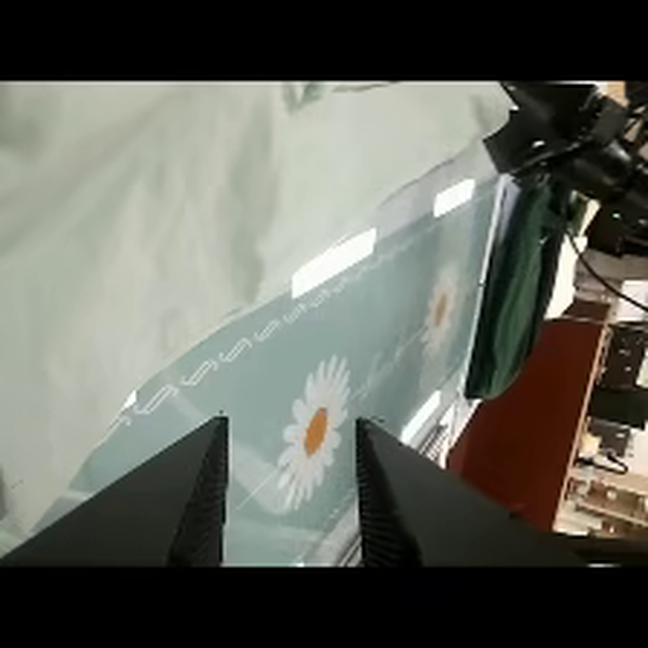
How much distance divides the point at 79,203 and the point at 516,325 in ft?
2.910

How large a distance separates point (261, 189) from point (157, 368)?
109 mm

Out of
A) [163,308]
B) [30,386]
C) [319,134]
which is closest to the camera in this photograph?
[30,386]

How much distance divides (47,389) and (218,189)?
0.125m

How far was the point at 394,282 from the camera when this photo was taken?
0.602 metres

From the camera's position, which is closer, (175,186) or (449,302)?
(175,186)

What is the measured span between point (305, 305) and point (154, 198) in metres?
0.178

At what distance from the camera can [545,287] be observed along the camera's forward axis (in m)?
1.141

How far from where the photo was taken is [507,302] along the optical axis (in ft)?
3.224

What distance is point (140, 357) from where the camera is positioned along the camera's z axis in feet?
1.012

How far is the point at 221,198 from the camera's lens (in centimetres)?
33.1

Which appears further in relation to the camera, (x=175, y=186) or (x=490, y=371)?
(x=490, y=371)

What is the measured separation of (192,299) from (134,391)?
53 millimetres

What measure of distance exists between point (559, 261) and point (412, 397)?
0.554m

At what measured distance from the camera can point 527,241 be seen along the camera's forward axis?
984mm

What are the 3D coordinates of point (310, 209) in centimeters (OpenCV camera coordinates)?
(0.5, -7.5, 41.7)

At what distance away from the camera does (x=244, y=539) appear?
463 mm

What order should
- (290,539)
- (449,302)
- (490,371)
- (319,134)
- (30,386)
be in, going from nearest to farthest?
(30,386) → (319,134) → (290,539) → (449,302) → (490,371)

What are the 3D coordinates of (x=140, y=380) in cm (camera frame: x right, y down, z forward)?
(-7.3, 2.0, 31.4)

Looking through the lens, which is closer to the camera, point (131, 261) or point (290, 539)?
point (131, 261)

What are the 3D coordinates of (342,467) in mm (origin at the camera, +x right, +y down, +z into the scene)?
(36, 116, 611)

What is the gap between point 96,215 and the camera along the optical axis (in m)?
0.259

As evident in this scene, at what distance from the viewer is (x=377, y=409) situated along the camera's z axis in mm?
661
